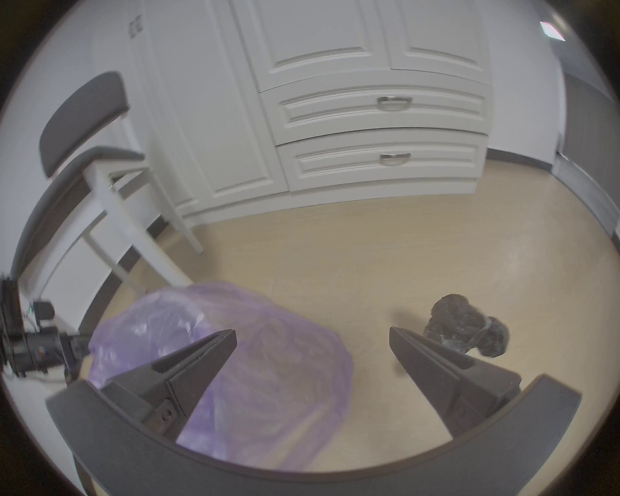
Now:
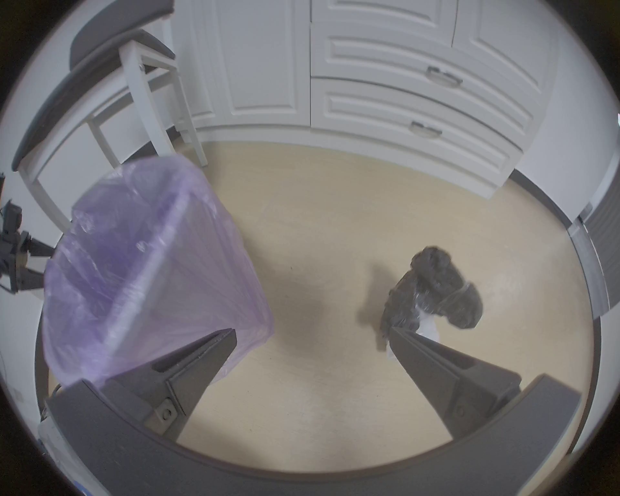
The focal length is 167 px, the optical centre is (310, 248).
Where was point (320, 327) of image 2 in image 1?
[363, 392]
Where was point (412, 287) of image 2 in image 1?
[439, 337]
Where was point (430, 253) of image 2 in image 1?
[447, 304]
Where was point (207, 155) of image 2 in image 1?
[200, 241]
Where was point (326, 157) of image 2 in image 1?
[313, 215]
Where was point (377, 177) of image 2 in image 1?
[366, 219]
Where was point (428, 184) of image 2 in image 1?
[414, 206]
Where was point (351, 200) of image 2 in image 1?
[351, 253]
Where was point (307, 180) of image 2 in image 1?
[303, 246]
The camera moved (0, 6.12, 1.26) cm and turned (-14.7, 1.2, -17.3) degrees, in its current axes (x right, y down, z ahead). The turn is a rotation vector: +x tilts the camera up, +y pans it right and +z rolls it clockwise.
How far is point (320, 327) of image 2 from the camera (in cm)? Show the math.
Same point in image 1: (363, 392)
Lens distortion: too large to triangulate
Depth by eye ≈ 26.7 cm
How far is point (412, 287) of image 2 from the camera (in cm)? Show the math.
Same point in image 1: (439, 337)
Lens distortion: too large to triangulate
Depth by eye ≈ 18.5 cm
